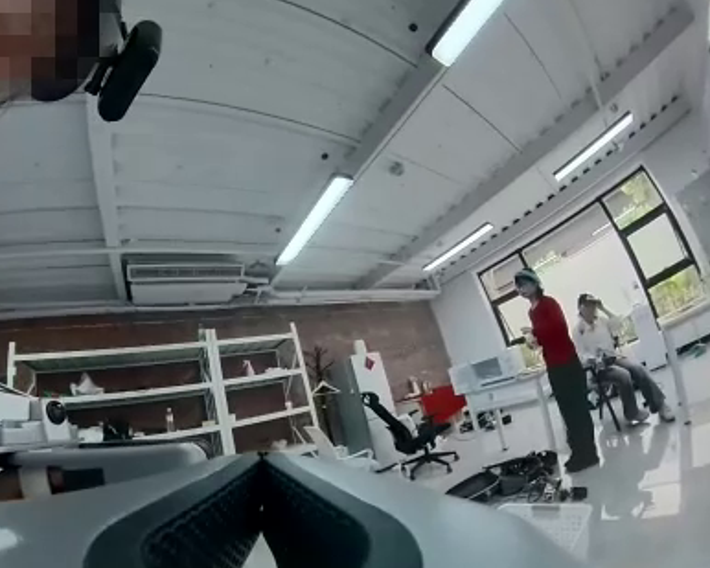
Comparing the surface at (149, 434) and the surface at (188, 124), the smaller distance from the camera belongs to the surface at (188, 124).
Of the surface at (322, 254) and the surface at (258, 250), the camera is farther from the surface at (322, 254).
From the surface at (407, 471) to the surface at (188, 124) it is 383 cm.
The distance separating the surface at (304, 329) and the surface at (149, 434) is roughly 255 cm.
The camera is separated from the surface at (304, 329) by 403 cm.
